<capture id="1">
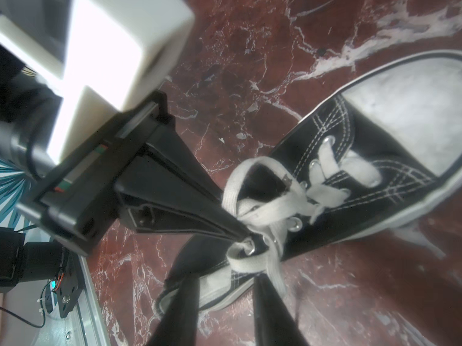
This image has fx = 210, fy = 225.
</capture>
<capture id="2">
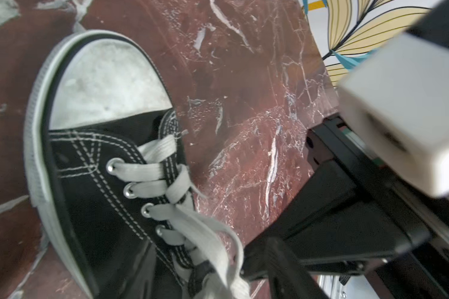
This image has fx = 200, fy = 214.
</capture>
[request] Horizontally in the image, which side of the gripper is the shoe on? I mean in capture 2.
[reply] left
